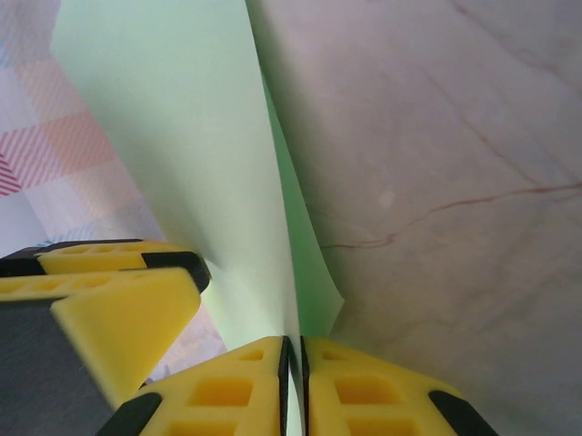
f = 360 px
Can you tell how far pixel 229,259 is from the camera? 4.7 inches
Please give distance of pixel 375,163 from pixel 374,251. 0.7 inches
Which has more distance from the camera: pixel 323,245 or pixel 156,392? pixel 323,245
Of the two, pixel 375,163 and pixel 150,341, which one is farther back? pixel 150,341
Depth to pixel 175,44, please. 3.4 inches
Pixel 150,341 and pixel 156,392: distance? 1.8 inches
